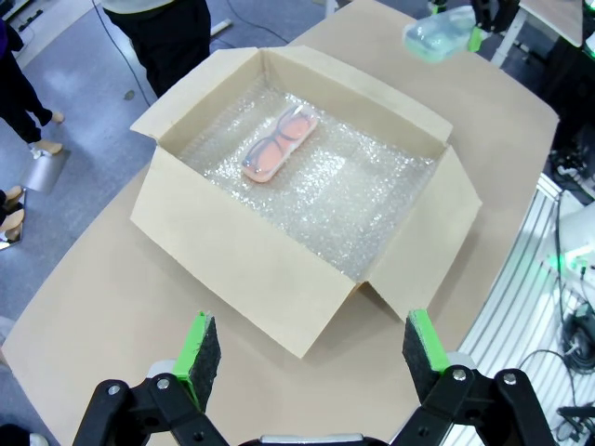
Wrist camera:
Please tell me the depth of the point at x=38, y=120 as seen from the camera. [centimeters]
158.5 centimeters.

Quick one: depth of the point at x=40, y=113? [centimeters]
154.9 centimeters.

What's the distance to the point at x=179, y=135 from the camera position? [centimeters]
50.4 centimeters.

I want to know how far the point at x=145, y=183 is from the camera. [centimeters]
47.5 centimeters.

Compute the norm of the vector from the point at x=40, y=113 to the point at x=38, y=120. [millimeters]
62 millimeters.

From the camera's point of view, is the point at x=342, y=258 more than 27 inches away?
No.

